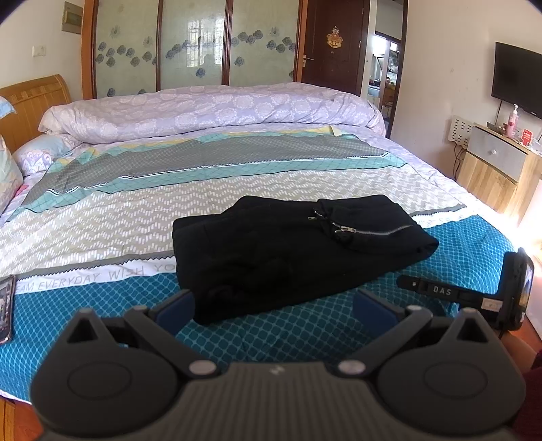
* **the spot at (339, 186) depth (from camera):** 63.1 centimeters
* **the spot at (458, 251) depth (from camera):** 41.6 centimeters
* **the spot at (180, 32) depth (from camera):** 155.6 centimeters
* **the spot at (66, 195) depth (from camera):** 51.0 centimeters
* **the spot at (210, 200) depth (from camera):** 53.1 centimeters
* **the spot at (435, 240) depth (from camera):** 39.6 centimeters
